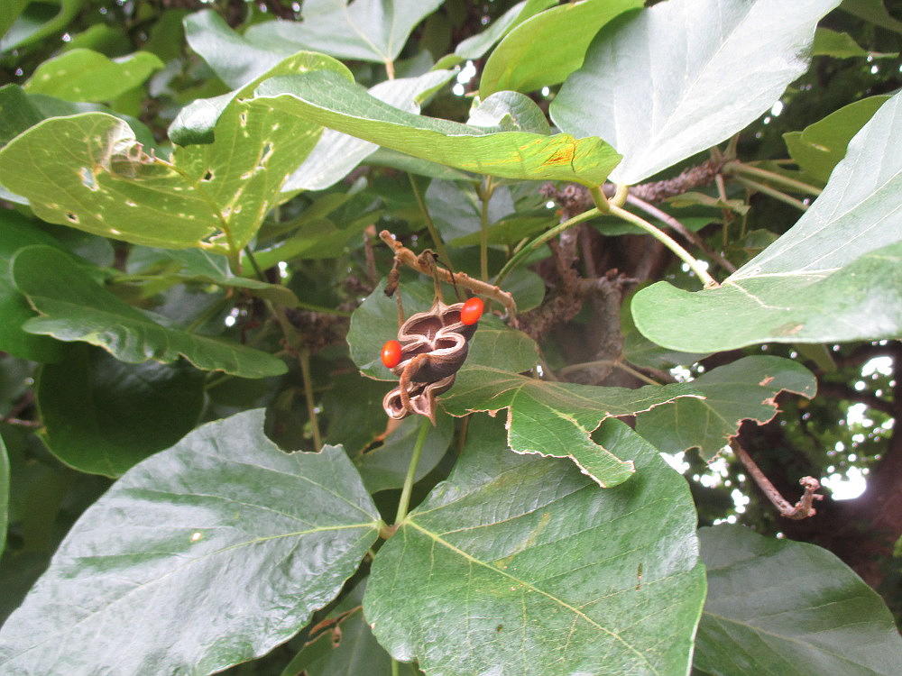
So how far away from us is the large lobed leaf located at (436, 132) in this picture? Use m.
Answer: About 0.249 m.
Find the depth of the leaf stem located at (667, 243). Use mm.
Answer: About 304 mm.
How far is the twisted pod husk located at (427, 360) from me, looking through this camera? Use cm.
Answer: About 27.7 cm.
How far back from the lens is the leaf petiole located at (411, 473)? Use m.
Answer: About 0.341 m.
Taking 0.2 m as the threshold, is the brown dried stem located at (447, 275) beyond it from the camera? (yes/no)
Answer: Yes.
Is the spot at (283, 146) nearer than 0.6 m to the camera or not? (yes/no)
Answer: Yes.
